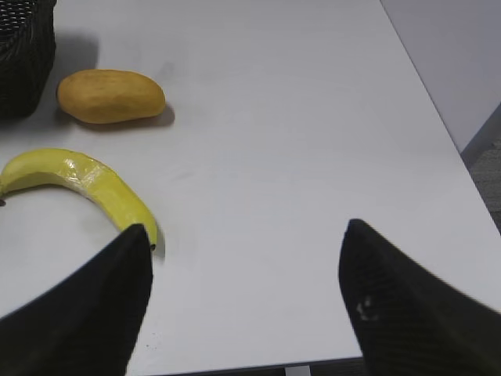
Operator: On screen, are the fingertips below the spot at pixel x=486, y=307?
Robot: No.
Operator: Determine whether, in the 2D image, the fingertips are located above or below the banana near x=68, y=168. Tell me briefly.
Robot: In the 2D image, the fingertips are below the banana near x=68, y=168.
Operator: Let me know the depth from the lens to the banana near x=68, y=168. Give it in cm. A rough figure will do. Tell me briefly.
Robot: 36 cm or so.
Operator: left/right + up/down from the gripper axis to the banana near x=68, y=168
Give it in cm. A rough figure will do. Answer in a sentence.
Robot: Shift 16 cm to the left and 7 cm down.
